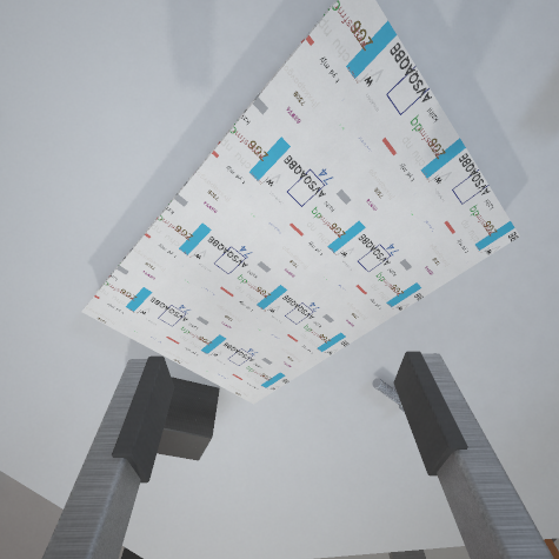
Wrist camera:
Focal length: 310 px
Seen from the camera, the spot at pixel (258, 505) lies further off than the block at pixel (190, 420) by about 208 millimetres.
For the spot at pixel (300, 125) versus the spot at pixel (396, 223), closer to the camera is the spot at pixel (300, 125).
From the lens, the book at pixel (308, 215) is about 170 millimetres away.
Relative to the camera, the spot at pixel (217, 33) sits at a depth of 141 millimetres.
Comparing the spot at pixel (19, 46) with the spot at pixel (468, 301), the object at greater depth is the spot at pixel (468, 301).
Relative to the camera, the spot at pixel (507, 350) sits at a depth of 276 millimetres.
